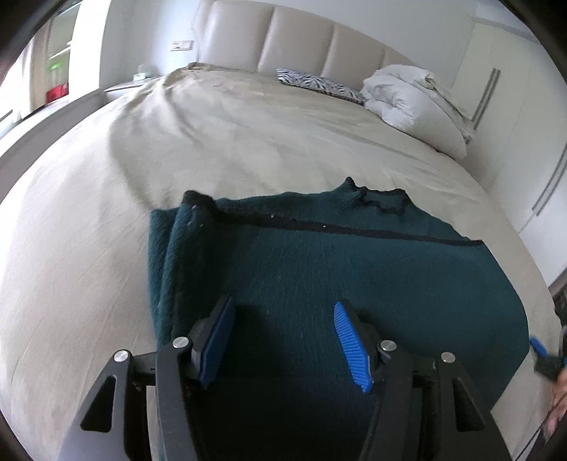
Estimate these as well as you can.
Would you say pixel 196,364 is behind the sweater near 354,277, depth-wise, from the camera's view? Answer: No.
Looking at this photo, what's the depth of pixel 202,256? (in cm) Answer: ~12.5 cm.
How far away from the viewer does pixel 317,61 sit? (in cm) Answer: ~115.2 cm.
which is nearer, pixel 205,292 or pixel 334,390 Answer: Pixel 334,390.
